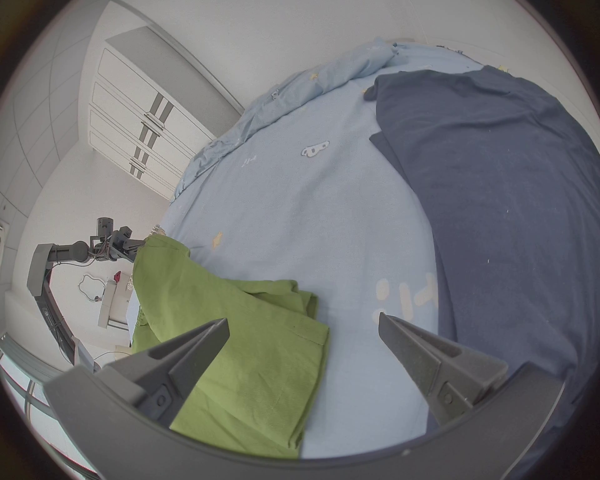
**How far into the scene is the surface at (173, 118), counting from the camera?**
I'd say 903 mm.

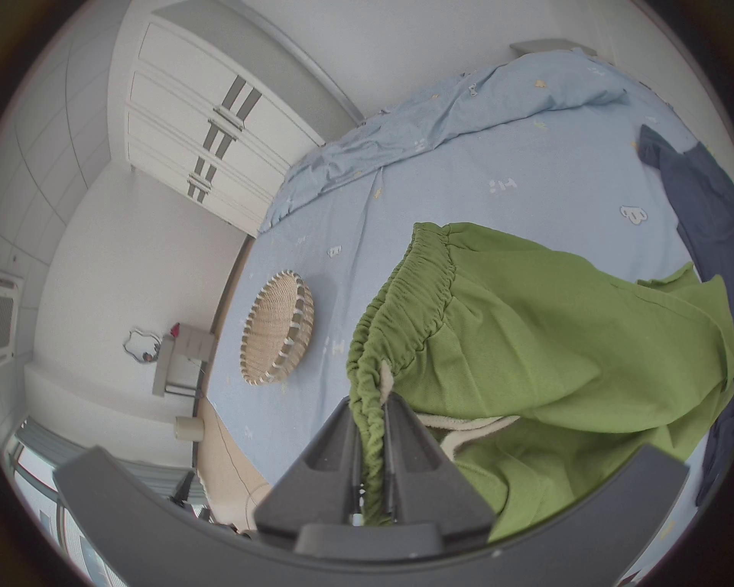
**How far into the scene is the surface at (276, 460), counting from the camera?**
I'd say 348 mm.

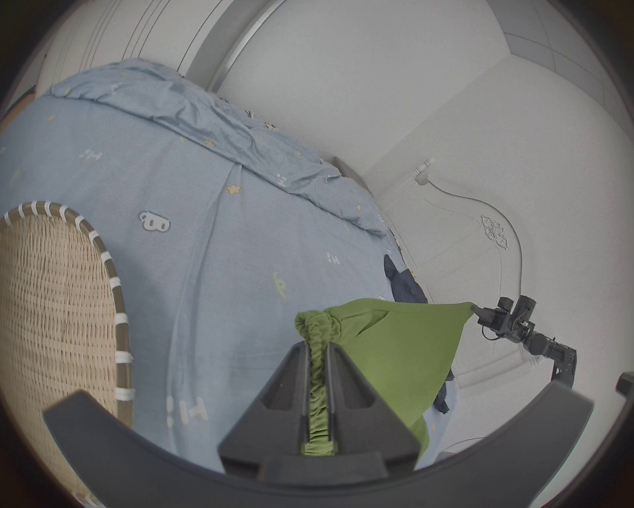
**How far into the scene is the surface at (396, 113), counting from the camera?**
I'd say 1170 mm.

